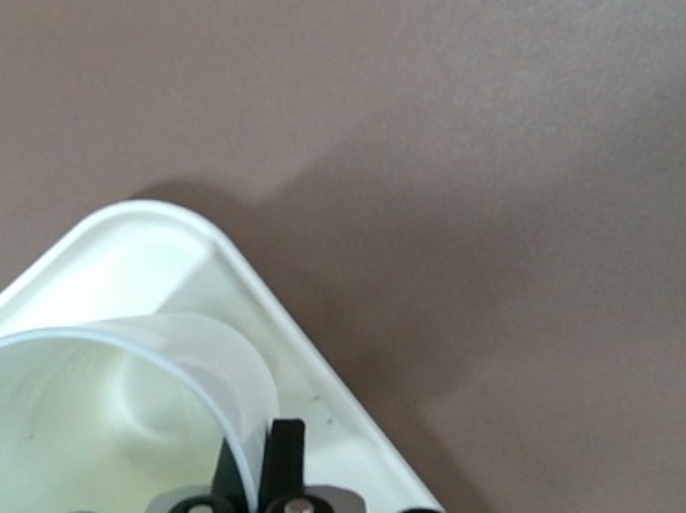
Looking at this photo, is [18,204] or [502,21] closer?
[502,21]

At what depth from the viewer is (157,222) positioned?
0.204 meters

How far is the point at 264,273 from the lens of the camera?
0.211 m

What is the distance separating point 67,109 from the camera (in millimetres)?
212

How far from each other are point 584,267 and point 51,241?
0.166 meters

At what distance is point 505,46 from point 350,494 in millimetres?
127

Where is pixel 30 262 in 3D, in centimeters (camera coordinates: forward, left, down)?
(22.0, 10.3, 0.2)

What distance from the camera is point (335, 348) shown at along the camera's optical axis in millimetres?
212

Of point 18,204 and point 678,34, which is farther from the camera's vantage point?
point 18,204

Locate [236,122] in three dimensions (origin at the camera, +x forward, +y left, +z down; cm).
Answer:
(20.6, 3.3, -4.1)

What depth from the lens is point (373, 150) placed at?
20.2 centimetres

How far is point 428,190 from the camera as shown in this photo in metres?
0.202

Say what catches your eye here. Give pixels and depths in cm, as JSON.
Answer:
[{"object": "tray", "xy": [183, 245], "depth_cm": 20.4}, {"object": "cup", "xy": [41, 433], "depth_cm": 18.2}]

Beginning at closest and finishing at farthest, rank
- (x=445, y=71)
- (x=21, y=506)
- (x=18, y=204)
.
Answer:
(x=21, y=506), (x=445, y=71), (x=18, y=204)

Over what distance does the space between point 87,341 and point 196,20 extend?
101 mm

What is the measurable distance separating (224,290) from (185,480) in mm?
59

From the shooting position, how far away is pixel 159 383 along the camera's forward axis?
0.208 m

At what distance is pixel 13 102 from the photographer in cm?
21.4
